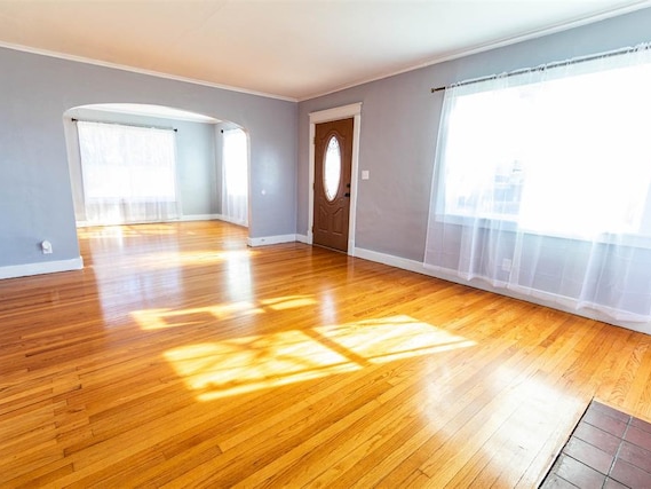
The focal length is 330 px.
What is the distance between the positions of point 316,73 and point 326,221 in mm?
2321

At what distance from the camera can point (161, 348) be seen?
237 centimetres

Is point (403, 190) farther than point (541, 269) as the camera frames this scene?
Yes

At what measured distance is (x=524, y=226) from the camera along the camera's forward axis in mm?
3298

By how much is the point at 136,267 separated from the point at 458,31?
462 centimetres

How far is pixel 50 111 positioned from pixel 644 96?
19.0 feet

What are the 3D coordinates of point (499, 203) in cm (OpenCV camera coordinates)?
(181, -43, 349)

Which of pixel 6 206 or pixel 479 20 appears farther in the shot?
pixel 6 206

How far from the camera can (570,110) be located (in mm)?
2939

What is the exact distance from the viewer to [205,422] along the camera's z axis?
5.49ft

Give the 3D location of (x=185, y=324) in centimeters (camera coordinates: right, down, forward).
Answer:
(-118, 68, 276)

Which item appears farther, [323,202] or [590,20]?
[323,202]

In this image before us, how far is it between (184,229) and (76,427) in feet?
20.8

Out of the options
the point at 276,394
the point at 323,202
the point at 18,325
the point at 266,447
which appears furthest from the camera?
the point at 323,202

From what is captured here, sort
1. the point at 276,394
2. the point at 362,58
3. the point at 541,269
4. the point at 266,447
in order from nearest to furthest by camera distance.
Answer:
the point at 266,447 → the point at 276,394 → the point at 541,269 → the point at 362,58

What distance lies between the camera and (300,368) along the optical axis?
2.19 m

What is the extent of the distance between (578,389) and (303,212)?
486 centimetres

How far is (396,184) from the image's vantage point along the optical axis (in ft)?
14.9

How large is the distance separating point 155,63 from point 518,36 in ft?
13.5

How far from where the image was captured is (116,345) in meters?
2.39

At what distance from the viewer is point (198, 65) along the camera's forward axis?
13.7ft

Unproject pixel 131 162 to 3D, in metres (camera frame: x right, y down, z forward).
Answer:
(-4.61, -1.95, 7.74)

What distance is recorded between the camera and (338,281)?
404 centimetres
